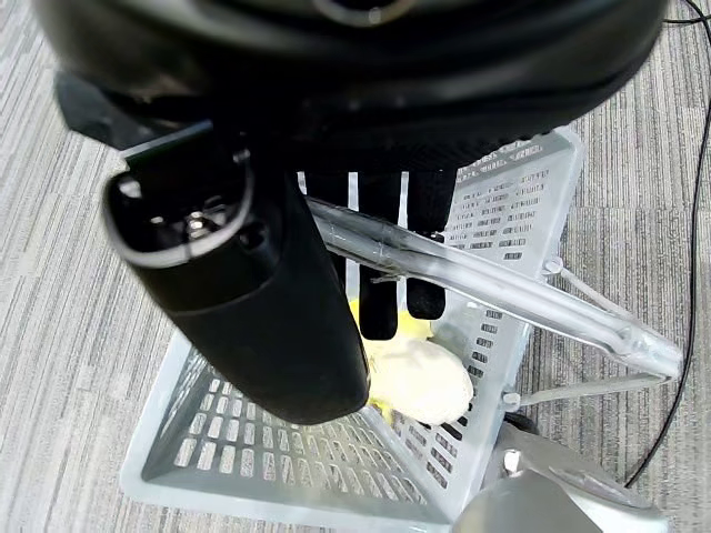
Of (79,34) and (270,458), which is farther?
(270,458)

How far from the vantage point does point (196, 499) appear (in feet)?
0.646

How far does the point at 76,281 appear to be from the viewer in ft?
2.735

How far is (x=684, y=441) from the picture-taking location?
489mm

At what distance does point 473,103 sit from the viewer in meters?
0.050

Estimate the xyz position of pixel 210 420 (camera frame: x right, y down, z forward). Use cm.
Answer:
(-11.3, 11.3, 26.0)

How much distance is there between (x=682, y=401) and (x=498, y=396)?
0.466 m

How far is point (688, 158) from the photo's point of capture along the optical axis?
1.914ft

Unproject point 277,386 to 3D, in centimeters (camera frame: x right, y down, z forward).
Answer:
(-1.8, 2.5, 7.6)

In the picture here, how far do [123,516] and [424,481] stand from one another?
2.282 ft

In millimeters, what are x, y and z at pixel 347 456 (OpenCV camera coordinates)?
(-7, 153, 282)

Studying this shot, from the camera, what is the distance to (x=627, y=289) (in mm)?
556

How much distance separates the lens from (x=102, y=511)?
25.69 inches

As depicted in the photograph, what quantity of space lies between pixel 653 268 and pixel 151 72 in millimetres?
729

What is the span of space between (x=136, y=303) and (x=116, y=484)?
0.370 m

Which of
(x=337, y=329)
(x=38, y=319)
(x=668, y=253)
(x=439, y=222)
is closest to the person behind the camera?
(x=337, y=329)

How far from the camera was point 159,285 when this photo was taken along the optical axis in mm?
56

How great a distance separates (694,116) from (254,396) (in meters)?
0.880

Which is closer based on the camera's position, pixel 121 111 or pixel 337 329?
pixel 121 111

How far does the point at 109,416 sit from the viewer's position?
70.5 centimetres

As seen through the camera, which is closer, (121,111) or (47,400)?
(121,111)

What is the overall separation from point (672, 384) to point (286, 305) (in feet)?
2.264

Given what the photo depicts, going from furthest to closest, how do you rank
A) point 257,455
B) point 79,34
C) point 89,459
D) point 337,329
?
point 89,459 > point 257,455 > point 337,329 > point 79,34
